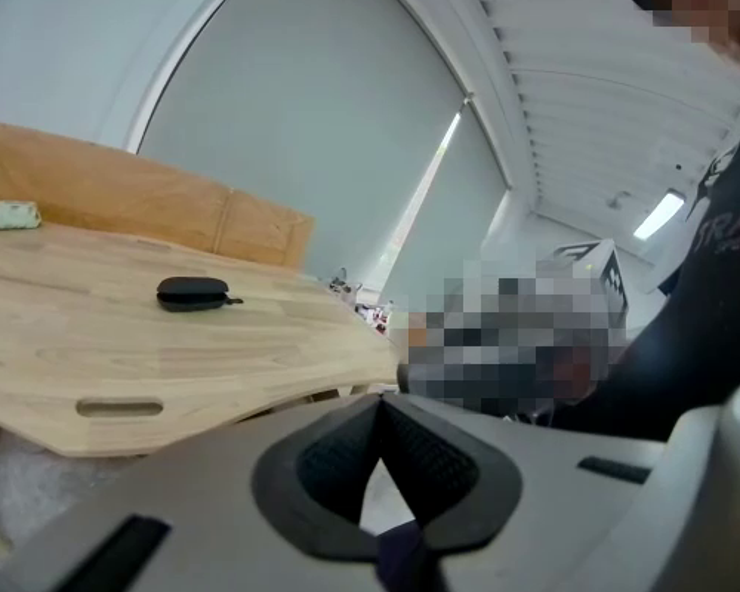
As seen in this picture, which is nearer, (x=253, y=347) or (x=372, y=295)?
(x=253, y=347)

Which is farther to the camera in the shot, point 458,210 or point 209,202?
point 458,210

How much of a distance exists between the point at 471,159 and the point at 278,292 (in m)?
2.316

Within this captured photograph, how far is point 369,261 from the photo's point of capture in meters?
1.739

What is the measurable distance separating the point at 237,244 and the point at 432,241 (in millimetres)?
1793

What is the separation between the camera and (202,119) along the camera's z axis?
24.57 inches

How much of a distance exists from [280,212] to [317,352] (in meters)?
0.695

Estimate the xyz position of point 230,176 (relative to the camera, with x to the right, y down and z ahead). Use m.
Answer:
(-0.633, -0.530, 0.835)

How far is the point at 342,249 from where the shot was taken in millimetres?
1513

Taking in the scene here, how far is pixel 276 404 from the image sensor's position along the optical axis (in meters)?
0.324

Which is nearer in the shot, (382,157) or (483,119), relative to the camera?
(382,157)

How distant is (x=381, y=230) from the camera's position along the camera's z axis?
1659mm

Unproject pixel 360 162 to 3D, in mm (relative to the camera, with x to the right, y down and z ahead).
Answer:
(-64, -840, 1263)

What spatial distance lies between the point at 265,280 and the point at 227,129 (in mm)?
693

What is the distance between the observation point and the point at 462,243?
255.8cm

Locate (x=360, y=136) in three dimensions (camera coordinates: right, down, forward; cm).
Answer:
(-6.4, -96.5, 117.1)

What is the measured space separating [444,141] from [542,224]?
3083 mm

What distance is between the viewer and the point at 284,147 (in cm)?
93.7

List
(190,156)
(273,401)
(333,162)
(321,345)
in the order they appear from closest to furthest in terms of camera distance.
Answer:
(273,401) → (321,345) → (190,156) → (333,162)

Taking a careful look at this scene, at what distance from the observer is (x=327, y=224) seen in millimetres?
1339

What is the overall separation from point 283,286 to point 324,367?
444 mm

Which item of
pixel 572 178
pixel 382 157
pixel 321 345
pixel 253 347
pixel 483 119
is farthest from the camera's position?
pixel 572 178

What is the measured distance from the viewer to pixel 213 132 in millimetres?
687
